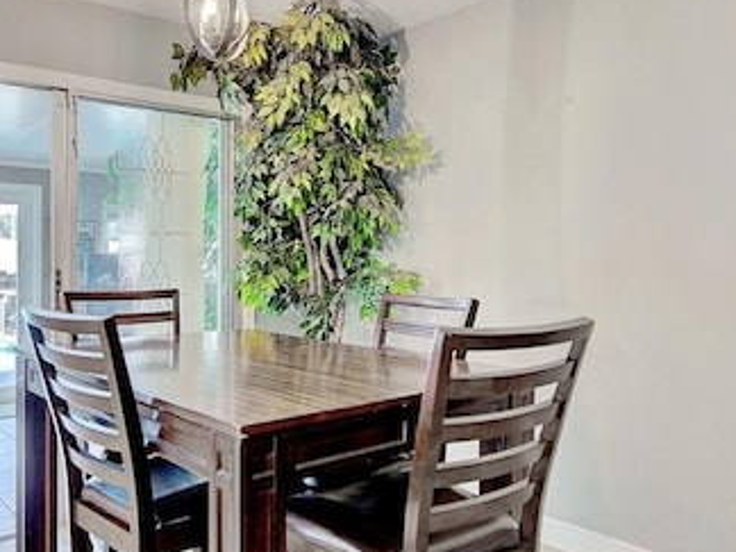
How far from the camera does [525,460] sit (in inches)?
58.4

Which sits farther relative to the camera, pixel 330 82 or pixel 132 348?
pixel 330 82

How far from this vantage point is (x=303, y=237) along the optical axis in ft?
11.6

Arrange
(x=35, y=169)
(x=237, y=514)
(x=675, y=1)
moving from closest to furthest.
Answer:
(x=237, y=514)
(x=675, y=1)
(x=35, y=169)

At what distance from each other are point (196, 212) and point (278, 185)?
27.9 inches

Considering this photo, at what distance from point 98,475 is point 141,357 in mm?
508

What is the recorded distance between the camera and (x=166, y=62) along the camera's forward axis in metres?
3.48

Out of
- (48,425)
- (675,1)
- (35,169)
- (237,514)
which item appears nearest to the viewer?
(237,514)

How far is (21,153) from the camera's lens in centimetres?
554

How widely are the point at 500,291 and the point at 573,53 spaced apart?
1.09m

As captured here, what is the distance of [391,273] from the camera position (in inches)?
139

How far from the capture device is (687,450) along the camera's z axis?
2687mm

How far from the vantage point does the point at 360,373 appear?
1903 mm

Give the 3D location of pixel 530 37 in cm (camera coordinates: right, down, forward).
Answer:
(72, -107, 314)

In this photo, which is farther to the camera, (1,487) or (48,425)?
(1,487)

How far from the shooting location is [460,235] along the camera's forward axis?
347 cm

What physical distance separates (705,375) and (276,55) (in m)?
2.27

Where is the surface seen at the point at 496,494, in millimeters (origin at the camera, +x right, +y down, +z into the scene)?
(261, 447, 1476)

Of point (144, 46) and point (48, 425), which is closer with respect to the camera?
point (48, 425)

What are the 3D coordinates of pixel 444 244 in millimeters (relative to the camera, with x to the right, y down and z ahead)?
(375, -165, 3545)

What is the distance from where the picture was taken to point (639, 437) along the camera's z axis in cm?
282

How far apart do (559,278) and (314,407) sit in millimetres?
1868

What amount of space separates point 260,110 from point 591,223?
158cm
